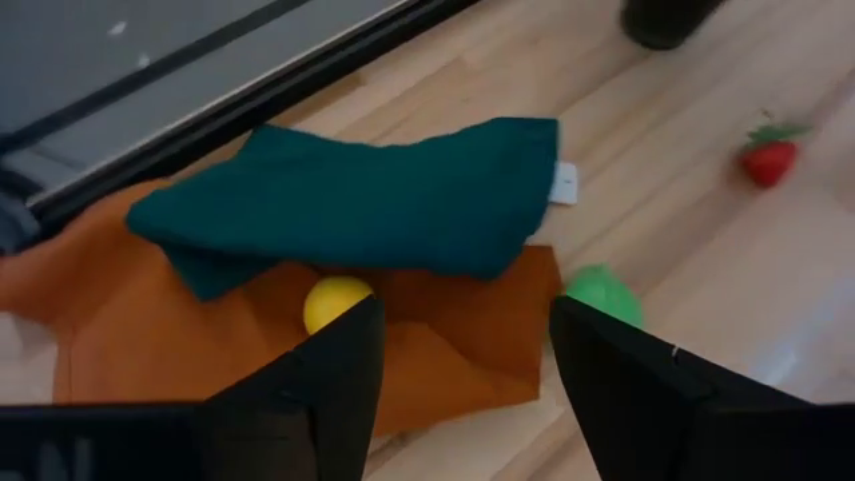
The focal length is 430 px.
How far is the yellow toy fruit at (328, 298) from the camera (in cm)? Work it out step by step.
True size ≈ 3.8 cm
Edge pixels: (303, 316), (358, 278)
Size in the image = √((358 - 303)² + (316 - 278)²) = 67 px
Depth = focal length × true size / size in the image = 430 × 3.8 / 67 = 24.4 cm
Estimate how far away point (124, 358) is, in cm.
24.6
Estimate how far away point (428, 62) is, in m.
0.360
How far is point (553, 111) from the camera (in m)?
0.347
